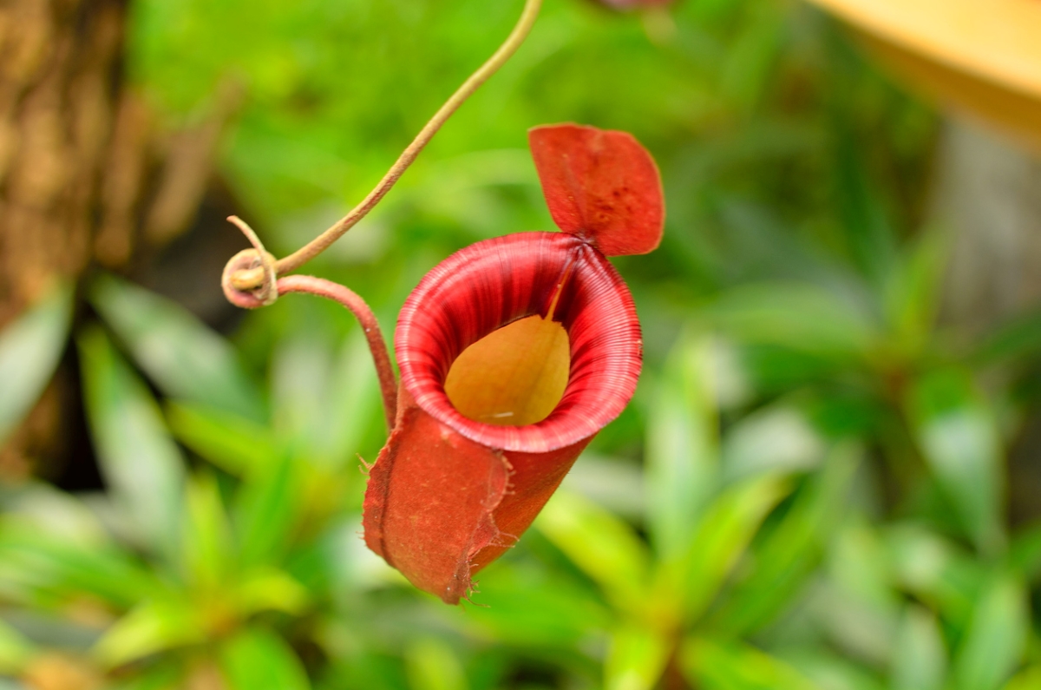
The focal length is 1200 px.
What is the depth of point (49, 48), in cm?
51.9
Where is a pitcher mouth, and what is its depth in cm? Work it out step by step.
Pixel: (515, 297)
Edge pixels: (399, 318), (640, 345)
Size in pixels = sqrt((640 - 399)^2 + (345 - 318)^2) = 243 px
Actual size ≈ 4.7 cm
Depth = focal length * actual size / size in pixels = 1200 * 4.7 / 243 = 23.2 cm
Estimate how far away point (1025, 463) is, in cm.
66.0
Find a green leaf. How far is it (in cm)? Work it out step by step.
Pixel: (132, 444)
Edge pixels: (88, 330), (172, 553)
Size in pixels = sqrt((172 - 88)^2 + (553 - 330)^2) = 238 px
Actual size ≈ 11.1 cm
Depth = focal length * actual size / size in pixels = 1200 * 11.1 / 238 = 56.0 cm
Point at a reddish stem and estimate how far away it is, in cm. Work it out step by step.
Pixel: (365, 326)
Edge pixels: (310, 275), (396, 409)
Size in pixels = sqrt((396 - 310)^2 + (409 - 275)^2) = 159 px
Actual size ≈ 3.0 cm
Depth = focal length * actual size / size in pixels = 1200 * 3.0 / 159 = 22.6 cm
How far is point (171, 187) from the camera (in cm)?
65.3
